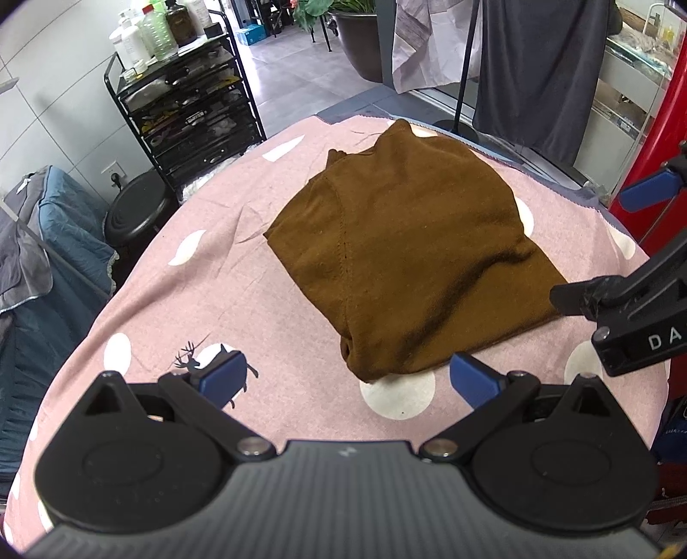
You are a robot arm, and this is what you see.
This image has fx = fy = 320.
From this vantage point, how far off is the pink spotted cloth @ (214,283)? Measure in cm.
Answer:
38.5 centimeters
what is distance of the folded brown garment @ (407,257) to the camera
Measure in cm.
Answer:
27.8 centimeters
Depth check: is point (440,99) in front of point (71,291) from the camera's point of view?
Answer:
nope
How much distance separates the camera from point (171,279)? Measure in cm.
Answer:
39.0 centimeters
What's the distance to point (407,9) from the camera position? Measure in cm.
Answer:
113.5 centimeters
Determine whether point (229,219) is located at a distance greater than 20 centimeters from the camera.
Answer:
yep
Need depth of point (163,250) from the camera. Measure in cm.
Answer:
42.1 centimeters
